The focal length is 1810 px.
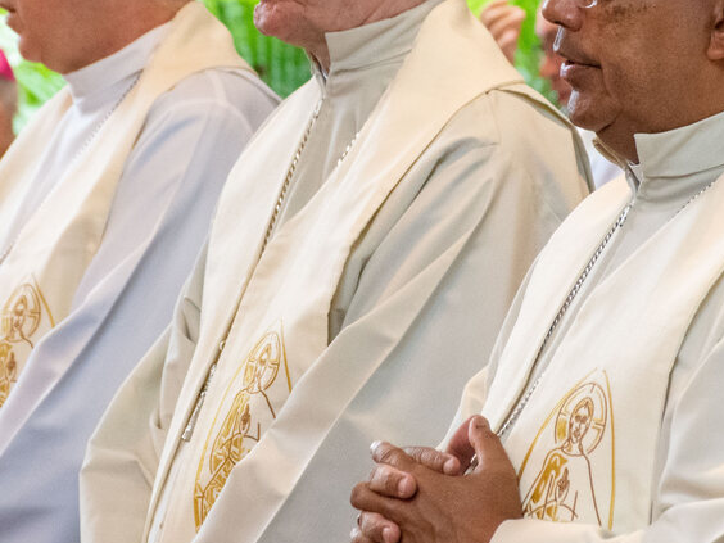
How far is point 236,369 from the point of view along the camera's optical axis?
2492 mm

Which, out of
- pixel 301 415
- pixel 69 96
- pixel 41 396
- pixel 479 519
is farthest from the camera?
pixel 69 96

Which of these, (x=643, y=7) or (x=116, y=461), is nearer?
(x=643, y=7)

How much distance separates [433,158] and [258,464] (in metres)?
0.46

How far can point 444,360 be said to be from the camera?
2340mm

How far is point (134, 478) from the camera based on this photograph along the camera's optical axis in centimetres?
269

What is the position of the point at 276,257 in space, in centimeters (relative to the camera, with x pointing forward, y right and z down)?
(257, -12, -2)

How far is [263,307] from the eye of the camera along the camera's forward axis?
8.30 feet

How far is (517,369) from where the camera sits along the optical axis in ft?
6.94

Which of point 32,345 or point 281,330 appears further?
point 32,345

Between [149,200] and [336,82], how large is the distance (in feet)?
1.45

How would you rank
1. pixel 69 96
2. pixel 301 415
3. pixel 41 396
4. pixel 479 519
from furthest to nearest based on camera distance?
pixel 69 96 → pixel 41 396 → pixel 301 415 → pixel 479 519

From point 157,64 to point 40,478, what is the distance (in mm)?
755

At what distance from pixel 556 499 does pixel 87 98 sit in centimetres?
157

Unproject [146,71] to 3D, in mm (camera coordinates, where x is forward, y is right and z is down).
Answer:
(3111, -372, -347)

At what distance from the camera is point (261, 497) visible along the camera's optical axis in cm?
231

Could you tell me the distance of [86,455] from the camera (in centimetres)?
273

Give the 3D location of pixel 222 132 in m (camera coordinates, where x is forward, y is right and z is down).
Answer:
(3.02, -0.23, -0.23)

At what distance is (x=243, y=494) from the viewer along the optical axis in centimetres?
231

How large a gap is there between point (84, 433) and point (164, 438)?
191 millimetres

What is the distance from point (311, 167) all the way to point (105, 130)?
56 cm

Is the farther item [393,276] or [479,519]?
[393,276]

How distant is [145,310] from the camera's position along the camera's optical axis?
9.44 feet
